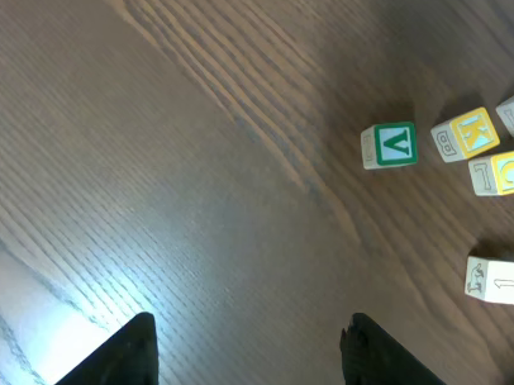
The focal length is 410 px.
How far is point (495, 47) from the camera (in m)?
0.33
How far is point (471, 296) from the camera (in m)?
0.33
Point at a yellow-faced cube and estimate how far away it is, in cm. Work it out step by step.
Pixel: (501, 172)
Edge pixels: (498, 155), (506, 194)
Size in the image = √((506 − 498)² + (194 − 155)²) = 40 px
Real size ≈ 3.0 cm
Depth = focal length × real size ÷ size in the image = 410 × 3.0 ÷ 40 = 30.8 cm
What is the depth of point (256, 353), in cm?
31.9
